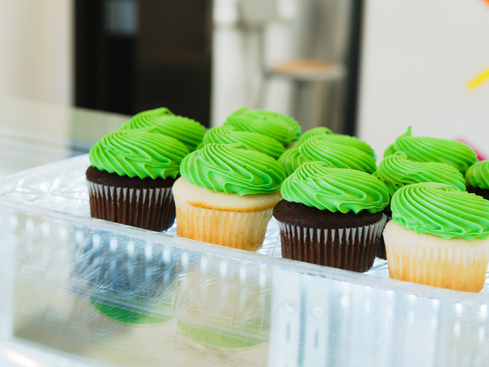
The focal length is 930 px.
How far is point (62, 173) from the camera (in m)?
0.72
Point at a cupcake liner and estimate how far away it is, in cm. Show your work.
Location: (332, 245)
Endpoints: (281, 243), (376, 247)
Span in pixels = √((376 - 281)² + (247 - 243)²) = 95 px
Real span ≈ 6.3 cm
Distance from the camera = focal length × real span / span in pixels = 930 × 6.3 / 95 = 61.7 cm
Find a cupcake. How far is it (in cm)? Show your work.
Location: (331, 216)
Endpoints: (282, 195), (379, 236)
Span in pixels = √((379 - 282)² + (236 - 195)²) = 105 px
Real span ≈ 7.0 cm
Distance from the camera = focal length × real span / span in pixels = 930 × 7.0 / 105 = 62.0 cm
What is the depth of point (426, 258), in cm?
57.5
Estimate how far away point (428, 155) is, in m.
0.67
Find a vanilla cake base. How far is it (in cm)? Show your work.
Location: (437, 259)
Endpoints: (385, 247), (486, 268)
Span in pixels = √((486 - 385)² + (268 - 247)²) = 103 px
Real span ≈ 6.4 cm
Distance from the camera = focal length × real span / span in pixels = 930 × 6.4 / 103 = 57.8 cm
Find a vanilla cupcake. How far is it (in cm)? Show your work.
Location: (227, 195)
Endpoints: (177, 229), (278, 162)
Span in pixels = √((278 - 177)² + (229 - 162)²) = 121 px
Real span ≈ 8.3 cm
Distance from the camera = focal length × real span / span in pixels = 930 × 8.3 / 121 = 63.8 cm
